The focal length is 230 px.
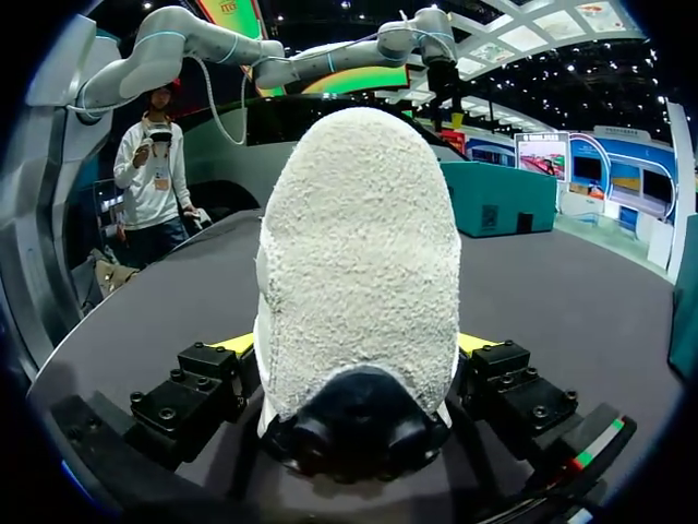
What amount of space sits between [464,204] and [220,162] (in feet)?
8.64

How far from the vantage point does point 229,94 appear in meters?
2.26

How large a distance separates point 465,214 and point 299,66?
602 millimetres

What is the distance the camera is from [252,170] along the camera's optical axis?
2290 mm

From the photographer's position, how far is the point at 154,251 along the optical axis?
3.276 feet

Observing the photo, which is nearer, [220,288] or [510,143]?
[220,288]

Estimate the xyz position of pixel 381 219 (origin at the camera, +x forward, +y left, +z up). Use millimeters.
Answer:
(61, -7, 8)

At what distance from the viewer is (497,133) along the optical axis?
502.2cm

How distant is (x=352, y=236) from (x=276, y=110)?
275.1cm

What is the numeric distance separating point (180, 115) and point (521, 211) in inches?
137.98

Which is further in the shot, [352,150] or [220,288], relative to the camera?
[220,288]

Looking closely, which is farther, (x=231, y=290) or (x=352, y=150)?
(x=231, y=290)

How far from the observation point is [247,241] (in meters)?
0.43

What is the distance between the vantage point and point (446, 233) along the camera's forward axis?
0.211ft

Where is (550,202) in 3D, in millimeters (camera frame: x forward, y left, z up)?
(400, -475, 117)

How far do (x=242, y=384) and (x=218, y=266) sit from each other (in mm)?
286

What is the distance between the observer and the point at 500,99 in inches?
162.63

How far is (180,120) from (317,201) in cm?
323.1

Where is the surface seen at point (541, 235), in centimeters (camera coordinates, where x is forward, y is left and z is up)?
(39.6, -42.5, 3.6)

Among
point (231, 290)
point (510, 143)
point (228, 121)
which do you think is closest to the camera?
point (231, 290)

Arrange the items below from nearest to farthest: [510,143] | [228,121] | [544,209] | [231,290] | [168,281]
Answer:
[231,290] < [168,281] < [544,209] < [228,121] < [510,143]

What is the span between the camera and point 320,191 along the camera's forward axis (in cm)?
6.2

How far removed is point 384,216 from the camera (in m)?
0.06
